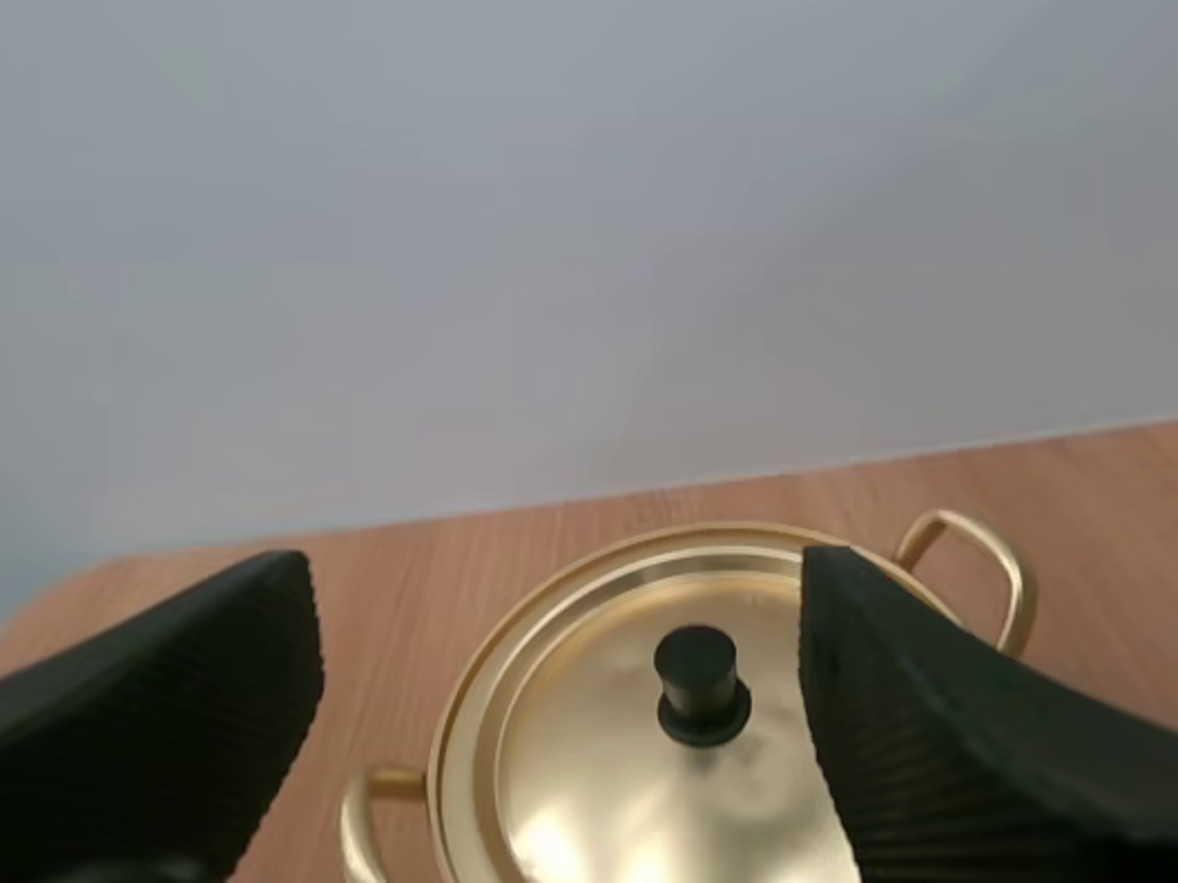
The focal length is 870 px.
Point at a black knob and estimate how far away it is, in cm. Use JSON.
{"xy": [703, 712], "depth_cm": 23.6}
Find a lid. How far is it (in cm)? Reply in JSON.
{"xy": [619, 768], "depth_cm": 23.6}
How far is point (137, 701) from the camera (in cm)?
8.0
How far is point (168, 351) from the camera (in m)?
0.395
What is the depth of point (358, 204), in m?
0.363
